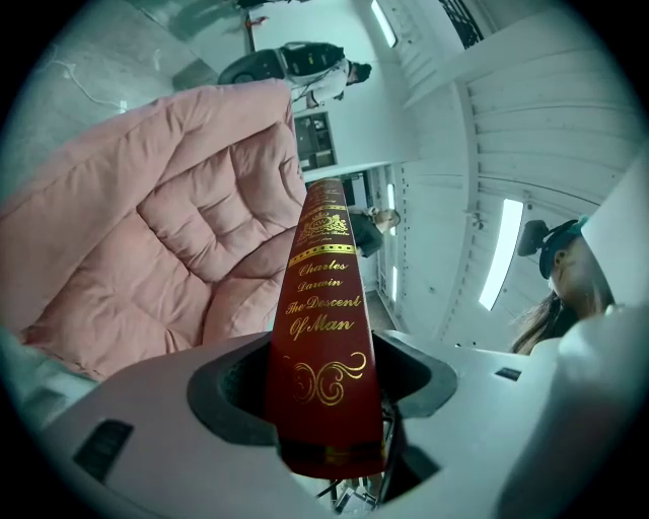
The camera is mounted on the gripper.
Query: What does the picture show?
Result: A fisheye view from a white gripper shows a dark red book, Charles Darwin's The Descent of Man, in front of a pink cushioned chair, with people in a white room around it.
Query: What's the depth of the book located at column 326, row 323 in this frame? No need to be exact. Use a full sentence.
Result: The book located at column 326, row 323 is at a depth of 8 centimeters.
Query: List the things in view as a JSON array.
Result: ["red book with gold lettering", "pink cushioned chair", "white gripper", "black office chair", "people", "ceiling lights", "white walls", "white ceiling"]
